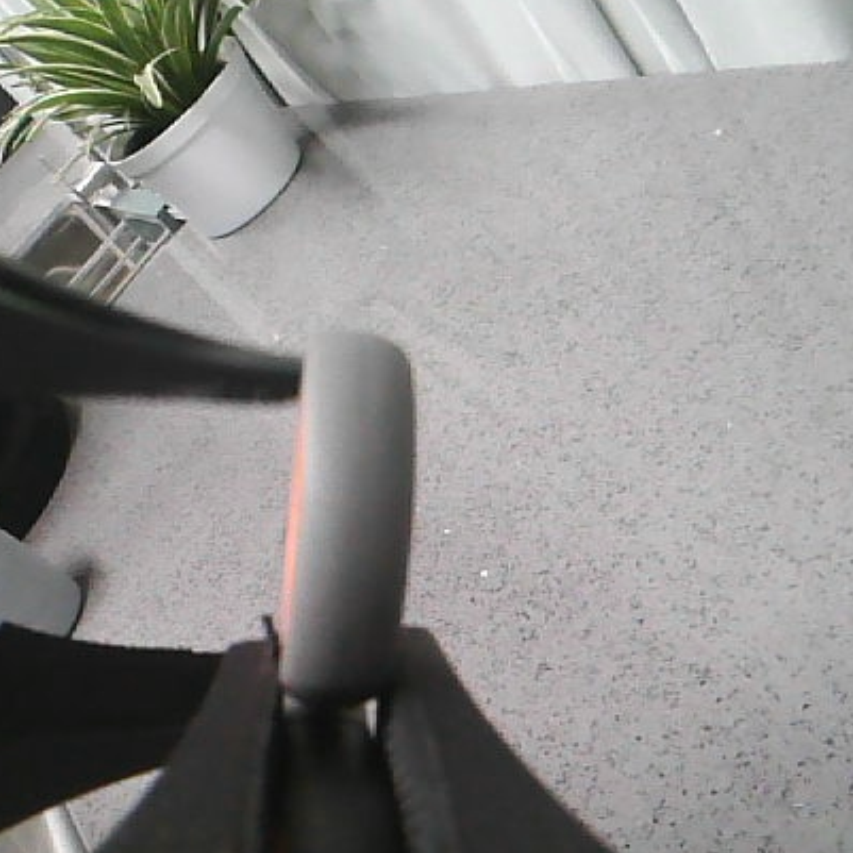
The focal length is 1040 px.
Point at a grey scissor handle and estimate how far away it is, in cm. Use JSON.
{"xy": [347, 505], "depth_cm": 9.4}
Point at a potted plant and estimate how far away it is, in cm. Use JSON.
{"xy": [166, 60], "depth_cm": 100.8}
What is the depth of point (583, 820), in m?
0.418
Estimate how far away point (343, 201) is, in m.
1.004
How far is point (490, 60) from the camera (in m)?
0.906
